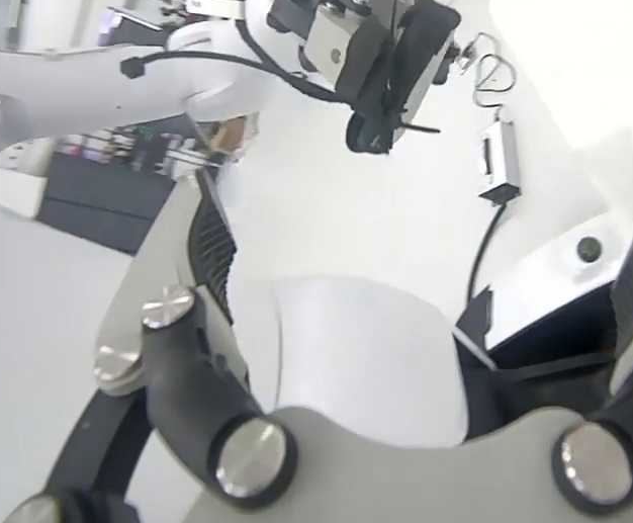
Find the distance between pixel (295,226) and the camera.
Options: 1.93 metres | 1.16 metres | 3.18 metres | 5.26 metres
3.18 metres
Which would the camera see as farther away: pixel (519,256) or pixel (402,206)?
Options: pixel (402,206) | pixel (519,256)
pixel (402,206)
Can you measure pixel (561,214) to pixel (558,342)?
Options: 0.53 metres | 0.82 metres
0.53 metres
